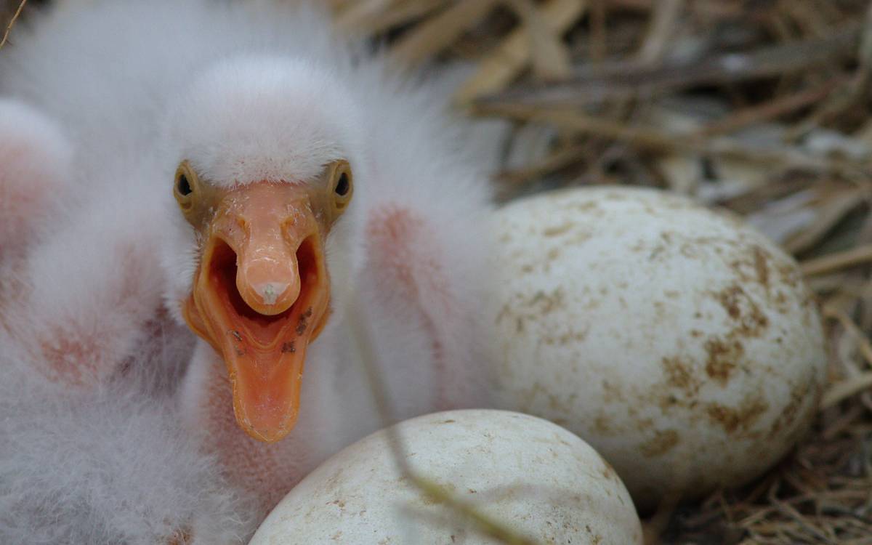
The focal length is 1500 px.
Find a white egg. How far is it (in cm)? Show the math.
Location: (655, 335)
Edge pixels: (496, 232), (805, 429)
Size in pixels = √((805 - 496)² + (429 - 232)²) = 366 px
Real size ≈ 7.8 cm
Depth = focal length × real size / size in pixels = 1500 × 7.8 / 366 = 32.0 cm
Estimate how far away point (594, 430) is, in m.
0.318
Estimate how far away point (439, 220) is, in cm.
34.3
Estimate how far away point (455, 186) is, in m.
0.355
